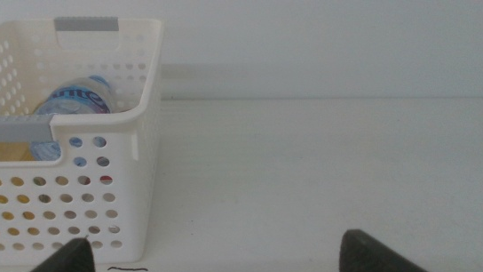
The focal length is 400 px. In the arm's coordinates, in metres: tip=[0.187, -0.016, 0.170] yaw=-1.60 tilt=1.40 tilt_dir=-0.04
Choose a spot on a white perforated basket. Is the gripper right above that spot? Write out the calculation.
White perforated basket: at (7, 208)
Where the gripper would land: below the picture
Offset right in the picture ≈ -0.141 m
Offset up in the picture ≈ 0.144 m
Picture right, in the arm's axes = (cos(yaw), sin(yaw)) = (cos(-1.60), sin(-1.60)) = (-0.029, -1.000)
Picture up, in the arm's axes = (-sin(yaw), cos(yaw)) = (1.000, -0.029)
Move = offset right · picture right + offset up · picture up = -0.141 · (-0.029, -1.000) + 0.144 · (1.000, -0.029) = (0.148, 0.137) m
Goal = tip + move = (0.187, -0.016) + (0.148, 0.137) = (0.335, 0.121) m
Distance to move = √(0.148² + 0.137²) = 0.202 m
Lined up (within 0.02 m)? 0.202 ≥ 0.02, so no
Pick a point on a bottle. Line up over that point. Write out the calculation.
Bottle: at (83, 97)
Where the gripper would land: below the picture
Offset right in the picture ≈ -0.111 m
Offset up in the picture ≈ 0.260 m
Picture right, in the arm's axes = (cos(yaw), sin(yaw)) = (cos(-1.60), sin(-1.60)) = (-0.029, -1.000)
Picture up, in the arm's axes = (-sin(yaw), cos(yaw)) = (1.000, -0.029)
Move = offset right · picture right + offset up · picture up = -0.111 · (-0.029, -1.000) + 0.260 · (1.000, -0.029) = (0.263, 0.103) m
Goal = tip + move = (0.187, -0.016) + (0.263, 0.103) = (0.450, 0.087) m
Distance to move = √(0.263² + 0.103²) = 0.282 m
Lined up before moving (within 0.02 m)? 0.282 ≥ 0.02, so no
